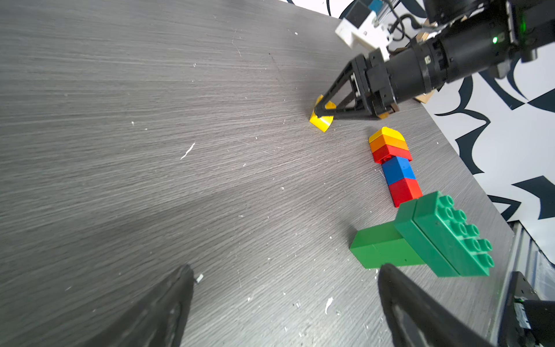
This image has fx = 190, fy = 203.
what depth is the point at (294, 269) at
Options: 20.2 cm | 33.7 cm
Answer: 20.2 cm
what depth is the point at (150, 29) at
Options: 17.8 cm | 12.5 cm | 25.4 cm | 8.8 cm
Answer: 25.4 cm
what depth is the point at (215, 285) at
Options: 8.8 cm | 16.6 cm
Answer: 16.6 cm
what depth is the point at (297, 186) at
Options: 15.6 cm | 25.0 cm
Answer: 25.0 cm
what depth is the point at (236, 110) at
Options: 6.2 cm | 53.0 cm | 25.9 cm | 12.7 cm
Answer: 25.9 cm
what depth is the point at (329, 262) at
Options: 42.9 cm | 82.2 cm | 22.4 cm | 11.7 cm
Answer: 22.4 cm
